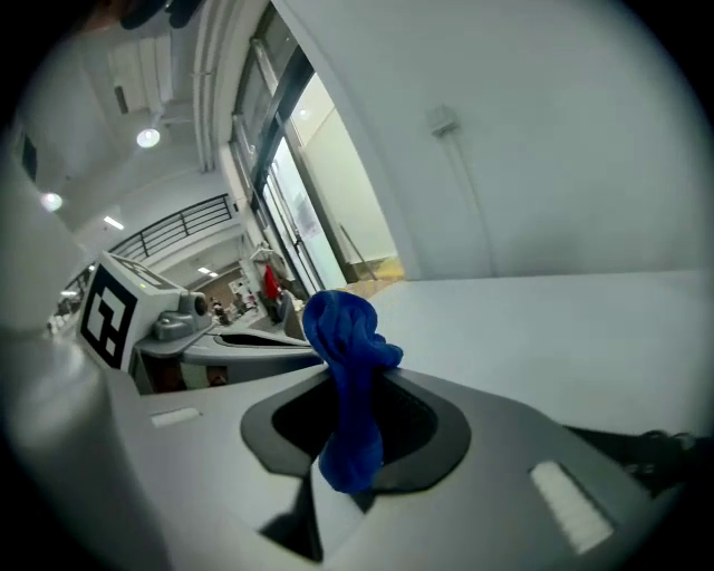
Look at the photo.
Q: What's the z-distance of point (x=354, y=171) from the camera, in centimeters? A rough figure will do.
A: It's 107 cm away.
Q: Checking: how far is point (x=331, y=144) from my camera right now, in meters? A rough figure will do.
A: Depth: 1.06 m.
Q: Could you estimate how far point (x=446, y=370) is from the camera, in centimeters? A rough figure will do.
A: Depth: 23 cm.
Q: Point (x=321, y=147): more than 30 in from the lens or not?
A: yes
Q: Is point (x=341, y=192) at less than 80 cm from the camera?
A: no
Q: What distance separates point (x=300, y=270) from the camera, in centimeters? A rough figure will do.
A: Roughly 257 cm from the viewpoint.
